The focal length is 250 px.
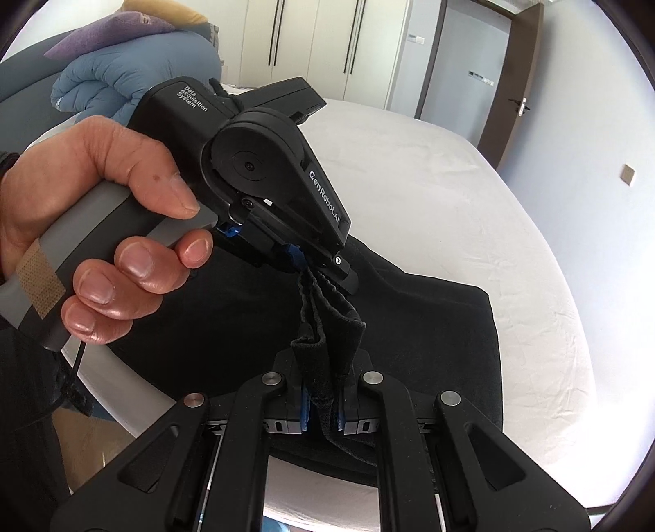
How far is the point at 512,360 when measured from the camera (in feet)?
0.926

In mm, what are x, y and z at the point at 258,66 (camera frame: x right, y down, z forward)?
(-797, -2492, 2269)

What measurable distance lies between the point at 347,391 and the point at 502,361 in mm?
326

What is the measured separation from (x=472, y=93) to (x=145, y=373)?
4069 mm

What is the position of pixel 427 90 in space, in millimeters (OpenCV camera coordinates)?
(1323, -2313, 2448)

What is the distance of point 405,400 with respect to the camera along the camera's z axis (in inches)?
2.81

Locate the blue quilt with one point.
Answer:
(123, 82)

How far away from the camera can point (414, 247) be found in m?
0.419

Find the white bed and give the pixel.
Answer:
(470, 204)

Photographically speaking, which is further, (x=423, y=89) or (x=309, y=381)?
(x=423, y=89)

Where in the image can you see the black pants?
(430,327)

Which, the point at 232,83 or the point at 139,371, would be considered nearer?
the point at 139,371

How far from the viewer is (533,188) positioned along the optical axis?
1698mm

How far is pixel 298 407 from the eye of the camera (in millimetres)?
77

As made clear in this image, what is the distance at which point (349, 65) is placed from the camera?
7.040 feet

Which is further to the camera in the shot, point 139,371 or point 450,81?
point 450,81

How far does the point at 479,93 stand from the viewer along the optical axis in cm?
238.3

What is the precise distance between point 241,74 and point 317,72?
0.974m

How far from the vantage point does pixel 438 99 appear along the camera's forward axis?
2647 mm

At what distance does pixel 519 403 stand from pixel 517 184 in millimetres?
2701
